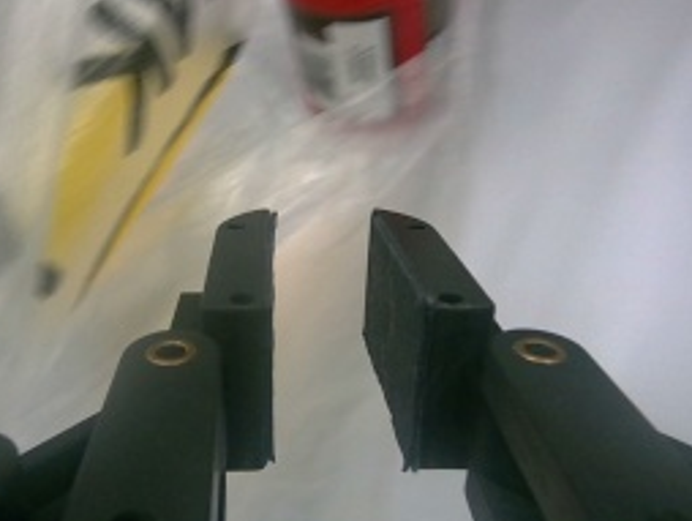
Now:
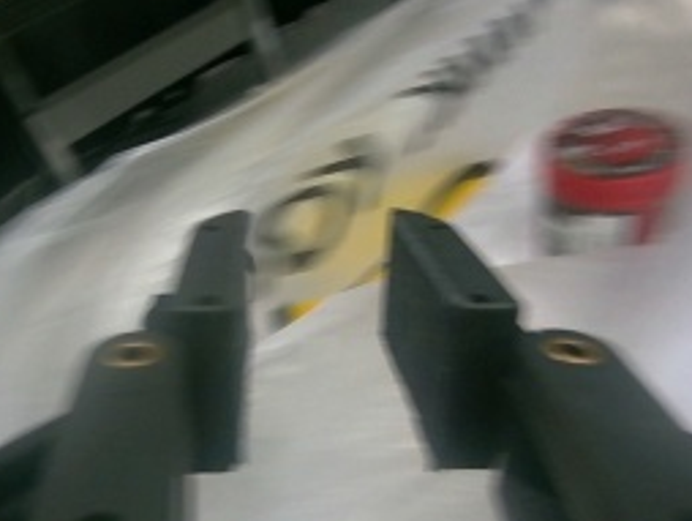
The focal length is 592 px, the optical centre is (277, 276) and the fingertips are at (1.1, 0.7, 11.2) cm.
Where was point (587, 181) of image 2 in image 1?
out of view
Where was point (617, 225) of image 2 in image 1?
[381, 30]
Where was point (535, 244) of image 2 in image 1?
[301, 86]
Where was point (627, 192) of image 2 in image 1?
out of view
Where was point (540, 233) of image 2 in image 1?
[299, 61]
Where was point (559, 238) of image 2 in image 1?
[320, 62]
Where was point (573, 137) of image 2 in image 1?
out of view
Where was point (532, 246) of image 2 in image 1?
[301, 93]
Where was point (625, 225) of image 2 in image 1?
[390, 28]
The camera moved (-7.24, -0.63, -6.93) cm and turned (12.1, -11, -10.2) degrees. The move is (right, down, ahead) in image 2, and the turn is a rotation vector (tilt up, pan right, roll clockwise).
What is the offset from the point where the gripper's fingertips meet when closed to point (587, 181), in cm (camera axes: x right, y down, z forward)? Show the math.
In image 1: out of view, so can't triangulate
Depth by eye ≈ 27.2 cm
Right of the camera = (x − centre x) × depth ÷ focal length = (587 − 277) × 27.2 ÷ 592 = 14.2 cm
Down from the camera = (y − centre y) × depth ÷ focal length = (181 − 276) × 27.2 ÷ 592 = -4.4 cm
From the fingertips = (right, down, depth) − fingertips = (14.2, -4.4, 27.2) − (1.1, 0.7, 11.2) = (13.1, -5.1, 16.0) cm
Between the fingers? no
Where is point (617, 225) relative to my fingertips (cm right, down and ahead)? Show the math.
In image 1: (381, 30)
Lens distortion: small
With the camera's turn undone = (381, 30) rotated by (-12.1, 11, 10.2) degrees = (525, 188)
Parallax in x = 525 − 617 = -92 px
Pixels from centre = 525 − 277 = 248 px
Depth = (focal length × move right − pixels from centre × move ahead) ÷ parallax = (592 × (-7.24) − 248 × (-6.93)) ÷ (-92) = (-4286.08 − (-1718.64)) ÷ (-92) = -2567.44 ÷ (-92) = 27.9 cm
Right of the camera = (x − centre x) × depth ÷ focal length = (617 − 277) × 27.9 ÷ 592 = 16.0 cm
Down from the camera = (y − centre y) × depth ÷ focal length = (225 − 276) × 27.9 ÷ 592 = -2.4 cm
From the fingertips = (right, down, depth) − fingertips = (16.0, -2.4, 27.9) − (1.1, 0.7, 11.2) = (14.9, -3.1, 16.7) cm
Between the fingers? no
